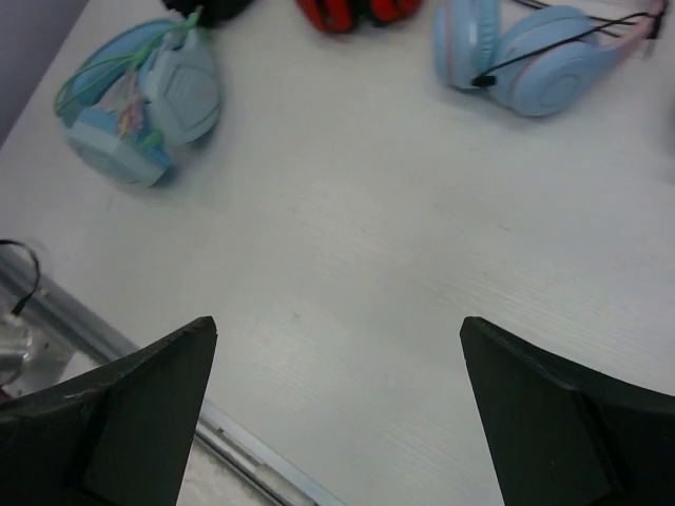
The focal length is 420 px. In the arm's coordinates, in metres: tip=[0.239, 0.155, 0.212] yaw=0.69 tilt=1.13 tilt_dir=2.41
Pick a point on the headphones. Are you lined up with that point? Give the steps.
Headphones: at (158, 65)
Going straight down, the gripper lands at: (419, 348)
Gap right in the picture ≈ -0.225 m
Gap up in the picture ≈ 0.273 m
Picture right, in the arm's axes = (cos(yaw), sin(yaw)) = (cos(0.69), sin(0.69)) = (0.771, 0.637)
Picture up, in the arm's axes = (-sin(yaw), cos(yaw)) = (-0.637, 0.771)
Move = gap right × picture right + gap up × picture up = -0.225 × (0.771, 0.637) + 0.273 × (-0.637, 0.771) = (-0.347, 0.067) m
Target = tip + move = (0.239, 0.155) + (-0.347, 0.067) = (-0.108, 0.222) m
Distance to move = √((-0.347)² + 0.067²) = 0.353 m
Lined up (within 0.02 m)? 0.353 ≥ 0.02, so no
